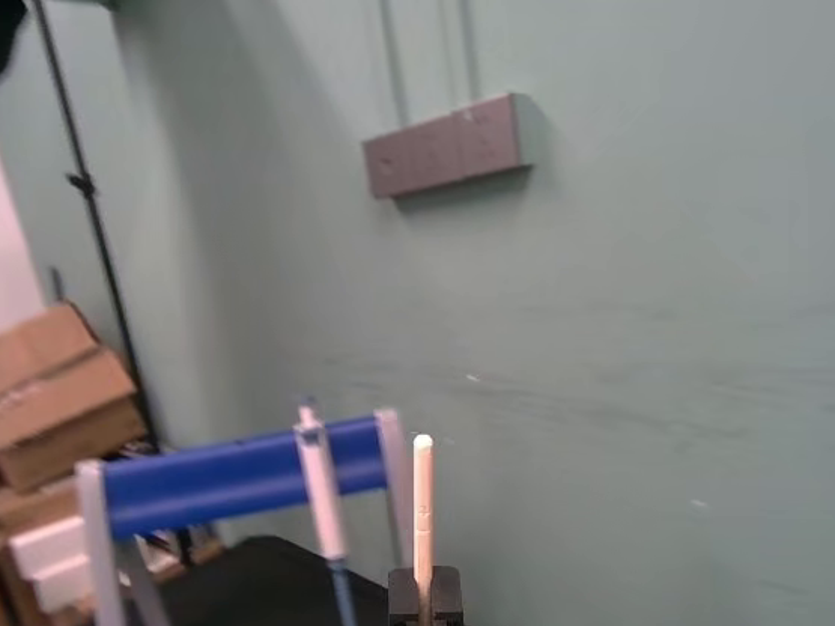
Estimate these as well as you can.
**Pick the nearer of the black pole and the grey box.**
The grey box is nearer the lens.

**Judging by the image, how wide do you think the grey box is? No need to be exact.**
90 millimeters

